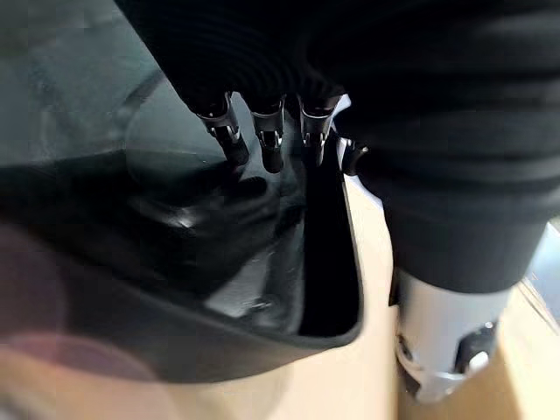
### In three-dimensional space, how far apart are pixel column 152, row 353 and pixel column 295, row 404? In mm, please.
~57 millimeters

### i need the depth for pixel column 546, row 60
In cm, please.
~3.9 centimeters

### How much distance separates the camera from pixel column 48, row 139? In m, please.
~0.129 meters

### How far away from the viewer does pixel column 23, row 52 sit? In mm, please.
~135 millimeters

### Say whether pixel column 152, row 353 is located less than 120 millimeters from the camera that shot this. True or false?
true

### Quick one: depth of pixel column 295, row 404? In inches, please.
~4.2 inches

